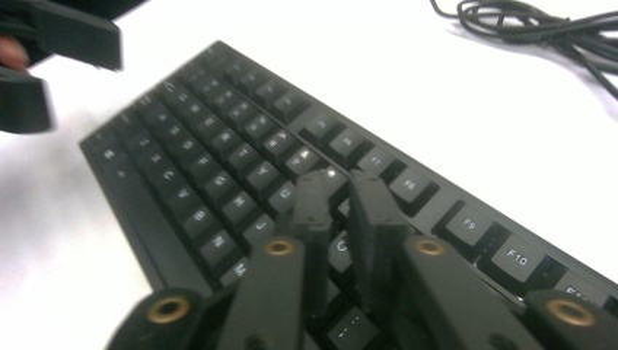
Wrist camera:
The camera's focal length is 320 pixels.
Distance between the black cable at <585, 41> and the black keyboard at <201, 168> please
0.224 m

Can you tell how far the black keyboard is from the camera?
0.173 m

